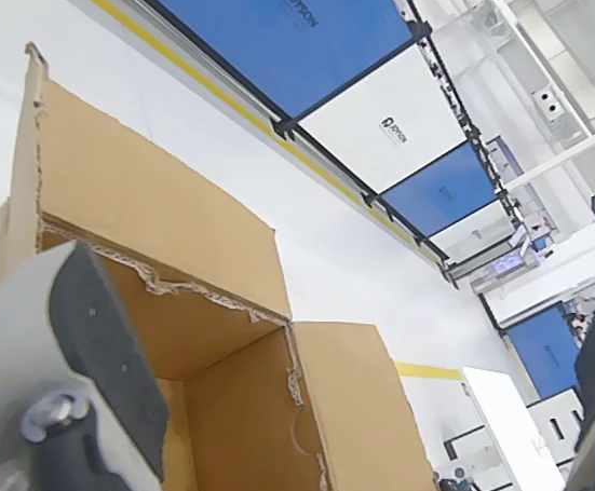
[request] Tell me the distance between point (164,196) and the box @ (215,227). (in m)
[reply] 0.07
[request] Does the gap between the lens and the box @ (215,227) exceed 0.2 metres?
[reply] Yes.
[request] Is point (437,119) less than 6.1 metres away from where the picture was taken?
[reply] Yes.
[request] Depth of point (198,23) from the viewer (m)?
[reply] 2.58
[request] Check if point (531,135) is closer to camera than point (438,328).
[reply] No.
